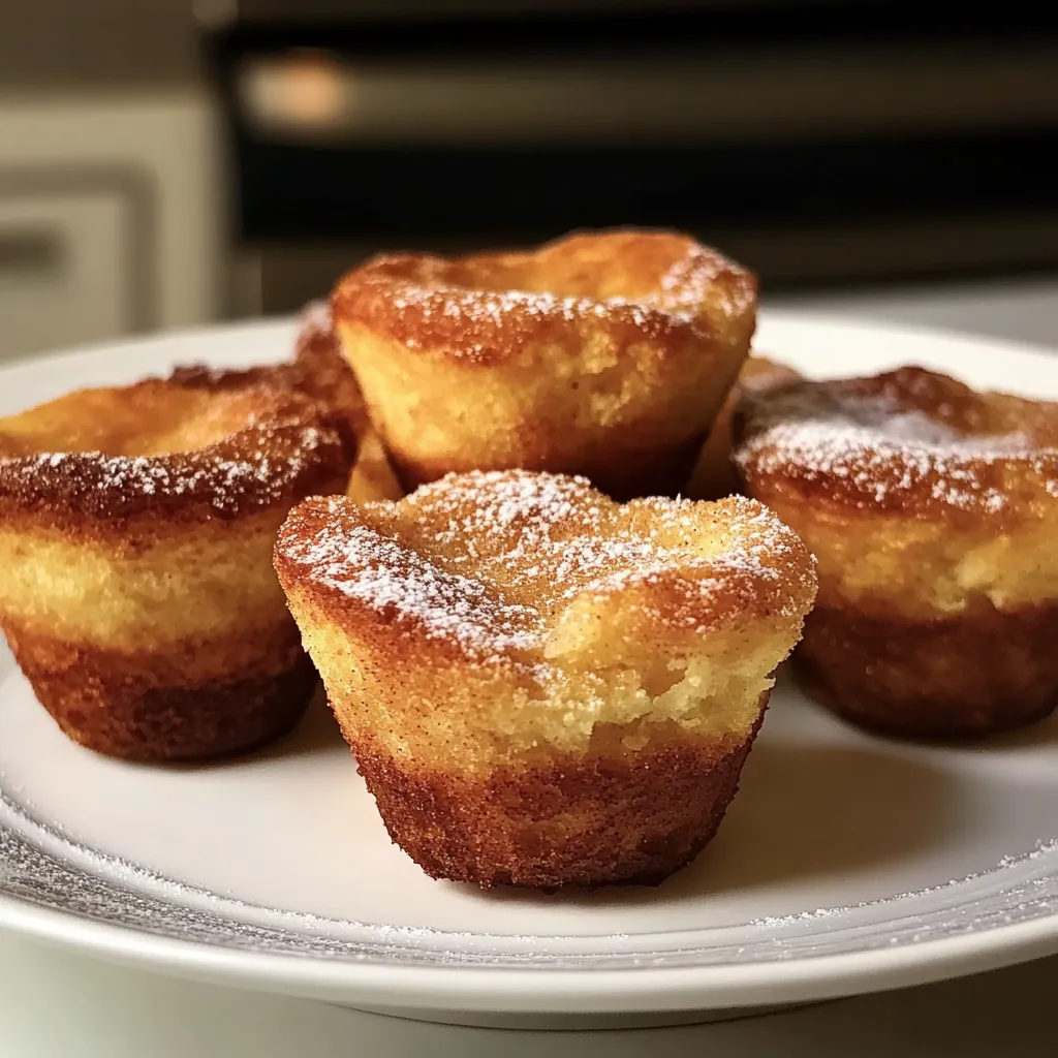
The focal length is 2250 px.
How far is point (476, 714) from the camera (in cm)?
28.4
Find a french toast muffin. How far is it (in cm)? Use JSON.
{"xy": [546, 665], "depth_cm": 28.2}
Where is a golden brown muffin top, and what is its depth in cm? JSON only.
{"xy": [547, 568], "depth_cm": 30.6}
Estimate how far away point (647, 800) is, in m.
0.291
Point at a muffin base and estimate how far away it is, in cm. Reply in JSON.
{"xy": [560, 812], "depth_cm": 29.0}
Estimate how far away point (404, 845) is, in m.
0.303
